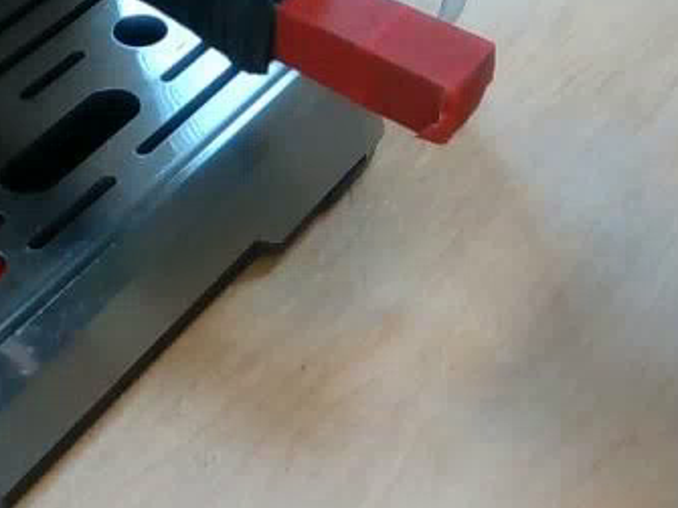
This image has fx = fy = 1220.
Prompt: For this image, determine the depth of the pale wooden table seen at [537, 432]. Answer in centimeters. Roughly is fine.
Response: 39

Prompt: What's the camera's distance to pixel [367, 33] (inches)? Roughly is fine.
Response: 10

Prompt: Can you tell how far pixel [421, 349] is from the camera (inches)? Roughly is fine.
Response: 16

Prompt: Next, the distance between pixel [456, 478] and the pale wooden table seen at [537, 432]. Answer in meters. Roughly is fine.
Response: 0.03

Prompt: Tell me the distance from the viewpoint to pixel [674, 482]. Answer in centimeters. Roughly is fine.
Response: 38

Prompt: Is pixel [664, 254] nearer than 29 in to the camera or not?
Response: Yes.

